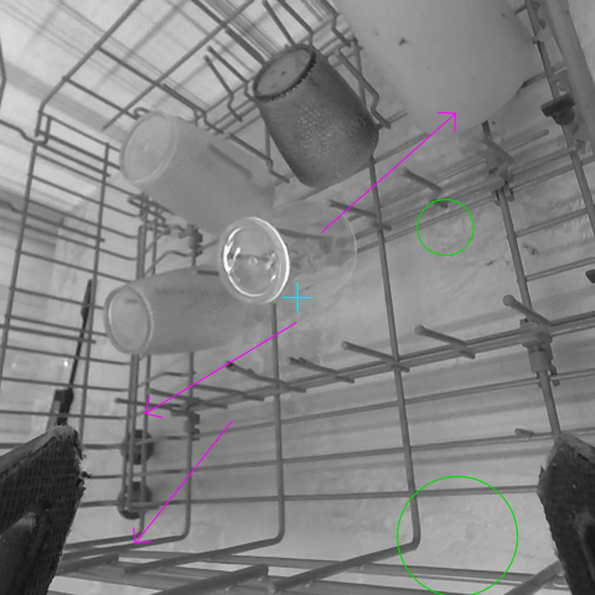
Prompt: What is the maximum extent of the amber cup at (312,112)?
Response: 9.8 cm

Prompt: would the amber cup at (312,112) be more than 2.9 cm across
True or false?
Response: True

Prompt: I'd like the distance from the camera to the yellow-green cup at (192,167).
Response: 36.9 cm

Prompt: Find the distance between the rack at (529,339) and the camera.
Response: 26.8 cm

